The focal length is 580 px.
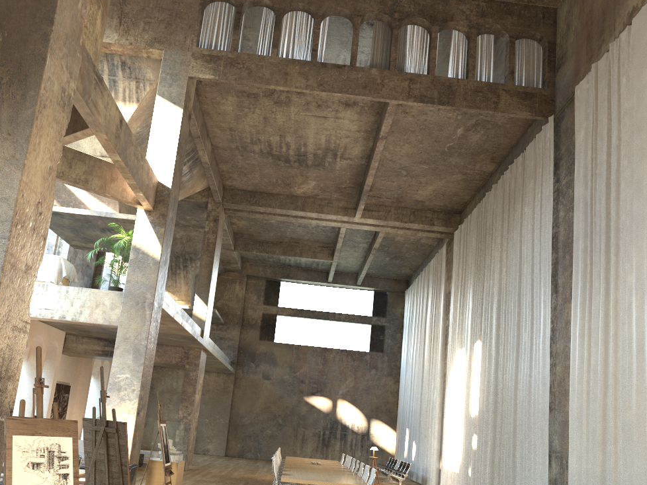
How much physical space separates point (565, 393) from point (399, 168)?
878 cm

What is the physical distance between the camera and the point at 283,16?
13.9 meters

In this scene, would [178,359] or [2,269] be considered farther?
[178,359]

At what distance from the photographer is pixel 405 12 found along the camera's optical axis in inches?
542

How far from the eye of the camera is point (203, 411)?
26447mm

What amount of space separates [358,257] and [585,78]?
15.5 m

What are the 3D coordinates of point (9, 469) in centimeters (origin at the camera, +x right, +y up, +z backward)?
(-230, -165, -408)

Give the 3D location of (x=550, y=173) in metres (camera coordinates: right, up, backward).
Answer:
(4.77, 1.43, -12.54)

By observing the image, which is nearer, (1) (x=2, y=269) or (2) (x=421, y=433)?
(1) (x=2, y=269)

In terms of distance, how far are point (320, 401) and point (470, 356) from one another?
41.4 feet

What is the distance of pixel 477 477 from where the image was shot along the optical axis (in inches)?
557

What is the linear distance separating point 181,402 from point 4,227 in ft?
46.7

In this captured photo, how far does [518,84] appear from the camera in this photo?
45.1ft

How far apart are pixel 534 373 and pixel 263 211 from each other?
448 inches

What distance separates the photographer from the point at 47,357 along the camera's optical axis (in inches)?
675

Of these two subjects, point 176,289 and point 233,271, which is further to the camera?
point 233,271

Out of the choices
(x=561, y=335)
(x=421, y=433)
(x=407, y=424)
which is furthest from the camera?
(x=407, y=424)

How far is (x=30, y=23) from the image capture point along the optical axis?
525 cm

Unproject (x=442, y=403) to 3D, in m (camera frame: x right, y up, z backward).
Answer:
(4.05, -5.44, -19.20)

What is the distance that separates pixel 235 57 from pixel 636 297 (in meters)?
9.33

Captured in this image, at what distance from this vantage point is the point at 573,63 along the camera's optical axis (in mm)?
12562

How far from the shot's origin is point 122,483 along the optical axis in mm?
6019

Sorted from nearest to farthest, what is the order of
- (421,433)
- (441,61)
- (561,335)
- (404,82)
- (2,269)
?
(2,269) → (561,335) → (404,82) → (441,61) → (421,433)
